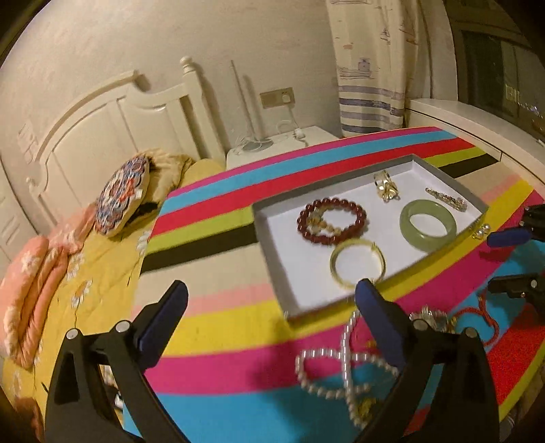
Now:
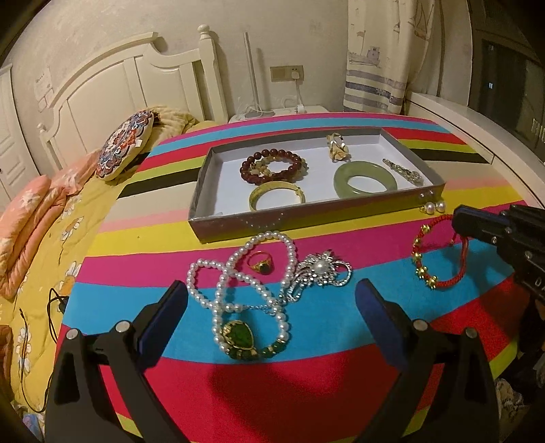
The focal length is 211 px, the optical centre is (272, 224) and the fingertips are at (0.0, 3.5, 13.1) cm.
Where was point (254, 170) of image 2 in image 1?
[314, 226]
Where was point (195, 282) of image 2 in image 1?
[307, 375]
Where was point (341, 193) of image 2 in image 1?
[411, 240]
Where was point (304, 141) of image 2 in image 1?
[348, 182]
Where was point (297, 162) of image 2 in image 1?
[360, 213]
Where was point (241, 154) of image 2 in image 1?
[286, 206]
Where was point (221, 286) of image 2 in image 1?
[347, 374]
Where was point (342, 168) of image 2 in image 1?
[405, 213]
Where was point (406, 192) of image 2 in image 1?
[466, 229]
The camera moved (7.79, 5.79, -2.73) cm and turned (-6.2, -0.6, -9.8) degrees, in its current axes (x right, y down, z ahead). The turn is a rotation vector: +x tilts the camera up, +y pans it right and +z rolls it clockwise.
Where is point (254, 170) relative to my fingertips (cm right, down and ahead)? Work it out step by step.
Same point in image 1: (314, 226)
Lens distortion: small
Without the rotation = (314, 226) rotated by (6.2, 0.6, 9.8) degrees = (317, 211)
Disparity in x = 317 - 254 = 63 px
Pixels from centre = 317 - 272 = 45 px
Depth = (focal length * move right - pixels from centre * move ahead) / disparity = (211 * 7.79 - 45 * (-2.73)) / 63 = (1643.69 - (-122.85)) / 63 = 1766.54 / 63 = 28.0 cm
Right of the camera: about -2.4 cm
Down from the camera: about -7.4 cm
Offset = (right, down, depth) - fingertips = (-2.4, -7.4, 28.0) - (0.0, 3.5, 13.1) = (-2.4, -10.9, 14.9) cm
Would the fingertips close on that exact spot? no
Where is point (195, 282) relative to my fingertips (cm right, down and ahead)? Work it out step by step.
Same point in image 1: (307, 375)
Lens distortion: too large to triangulate
Depth by eye: about 17.6 cm
Right of the camera: about -6.9 cm
Down from the camera: about 5.2 cm
Offset = (right, down, depth) - fingertips = (-6.9, 5.2, 17.6) - (0.0, 3.5, 13.1) = (-6.9, 1.7, 4.5) cm
Would the fingertips close on that exact spot? no
